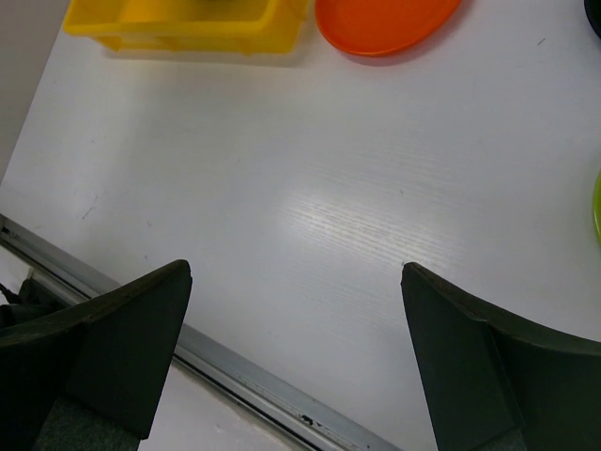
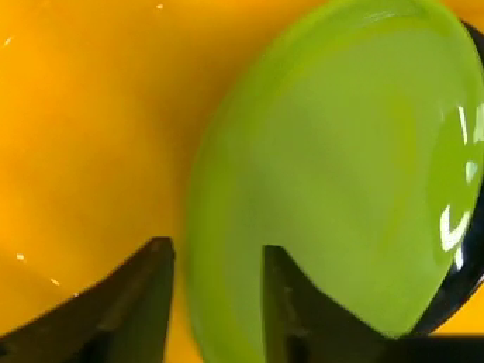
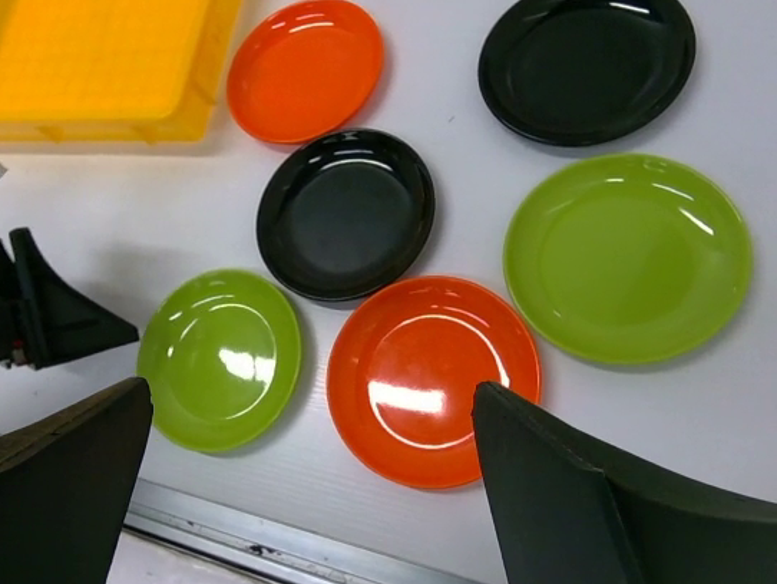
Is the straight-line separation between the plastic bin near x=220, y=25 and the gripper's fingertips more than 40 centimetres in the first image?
no
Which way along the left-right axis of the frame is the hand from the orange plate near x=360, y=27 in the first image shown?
left
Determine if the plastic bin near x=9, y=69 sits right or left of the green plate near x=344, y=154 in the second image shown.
left
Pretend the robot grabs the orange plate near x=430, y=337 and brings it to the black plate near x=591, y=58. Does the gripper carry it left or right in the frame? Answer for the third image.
right
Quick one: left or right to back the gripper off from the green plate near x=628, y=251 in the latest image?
left
